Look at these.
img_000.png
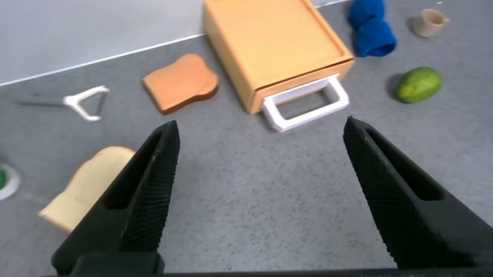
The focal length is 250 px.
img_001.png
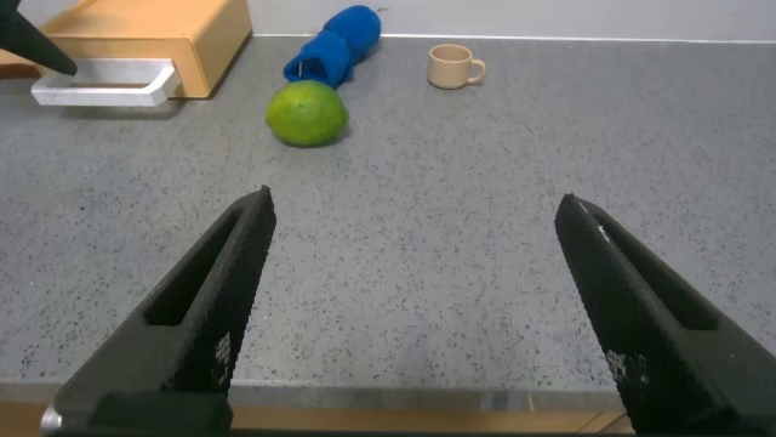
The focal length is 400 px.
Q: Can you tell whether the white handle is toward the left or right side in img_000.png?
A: right
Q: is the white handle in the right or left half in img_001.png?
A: left
